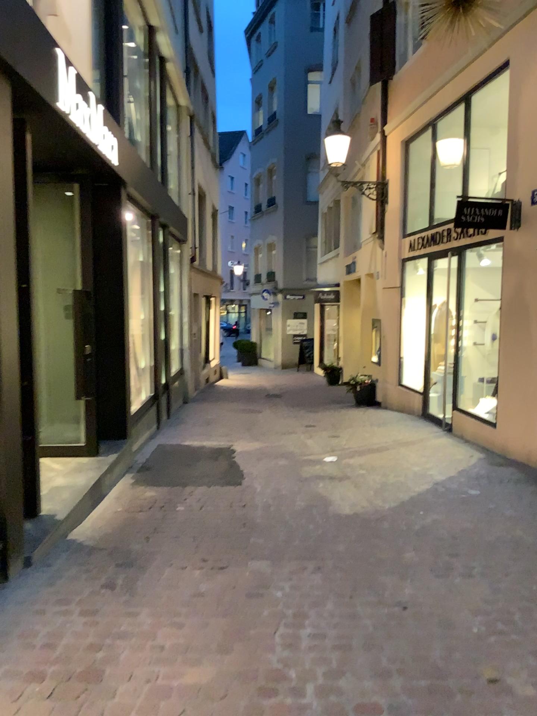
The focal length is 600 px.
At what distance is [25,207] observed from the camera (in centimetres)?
326

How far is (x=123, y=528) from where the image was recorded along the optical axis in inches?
163

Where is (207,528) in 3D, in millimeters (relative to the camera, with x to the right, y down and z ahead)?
(-425, 1256, 4199)

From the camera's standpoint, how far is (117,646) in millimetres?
2549

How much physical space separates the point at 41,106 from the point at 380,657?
3464mm

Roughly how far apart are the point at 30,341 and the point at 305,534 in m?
2.20

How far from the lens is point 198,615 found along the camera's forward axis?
2852 millimetres

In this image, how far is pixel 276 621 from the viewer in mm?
2795

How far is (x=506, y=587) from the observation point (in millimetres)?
3174

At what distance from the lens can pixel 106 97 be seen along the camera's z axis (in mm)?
4805

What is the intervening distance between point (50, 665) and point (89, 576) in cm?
88

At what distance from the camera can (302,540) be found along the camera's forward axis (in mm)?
3990

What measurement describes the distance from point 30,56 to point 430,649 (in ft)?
11.7

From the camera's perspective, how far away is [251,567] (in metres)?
3.47

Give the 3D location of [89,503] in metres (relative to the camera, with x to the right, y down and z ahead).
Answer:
(-1.36, 1.17, 4.55)

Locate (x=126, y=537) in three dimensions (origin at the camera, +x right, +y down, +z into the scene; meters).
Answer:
(-0.94, 1.25, 3.98)
